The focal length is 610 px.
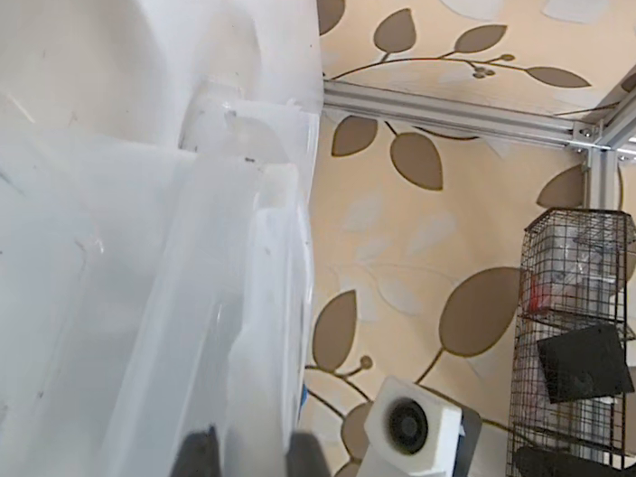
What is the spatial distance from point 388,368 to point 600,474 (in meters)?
0.27

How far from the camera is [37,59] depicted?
0.519 feet

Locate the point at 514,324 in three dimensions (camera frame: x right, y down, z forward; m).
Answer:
(0.261, 0.100, 0.889)

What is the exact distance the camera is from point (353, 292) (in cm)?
90.2

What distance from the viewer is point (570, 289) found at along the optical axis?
74.9cm

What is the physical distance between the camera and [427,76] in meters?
0.85

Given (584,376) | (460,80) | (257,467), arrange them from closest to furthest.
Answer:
(257,467), (584,376), (460,80)

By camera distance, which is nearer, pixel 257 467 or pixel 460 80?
pixel 257 467

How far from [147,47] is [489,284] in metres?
0.74

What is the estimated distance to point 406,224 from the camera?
36.14 inches

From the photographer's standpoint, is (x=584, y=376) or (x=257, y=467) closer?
(x=257, y=467)

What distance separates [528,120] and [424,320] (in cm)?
31.2

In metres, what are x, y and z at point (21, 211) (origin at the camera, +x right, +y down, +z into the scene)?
(-0.087, -0.007, 0.170)

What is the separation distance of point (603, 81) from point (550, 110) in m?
0.11

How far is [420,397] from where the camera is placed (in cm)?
33.0

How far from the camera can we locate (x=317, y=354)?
2.917 feet

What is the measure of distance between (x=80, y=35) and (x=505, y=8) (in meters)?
0.60

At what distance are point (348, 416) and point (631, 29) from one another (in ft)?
1.85

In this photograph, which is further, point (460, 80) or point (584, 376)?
point (460, 80)

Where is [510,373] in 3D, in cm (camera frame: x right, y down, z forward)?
(25.0, 15.8, 87.9)

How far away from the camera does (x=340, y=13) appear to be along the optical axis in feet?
2.38

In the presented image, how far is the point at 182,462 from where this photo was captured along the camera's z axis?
3.56 inches

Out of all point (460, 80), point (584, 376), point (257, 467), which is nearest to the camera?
point (257, 467)
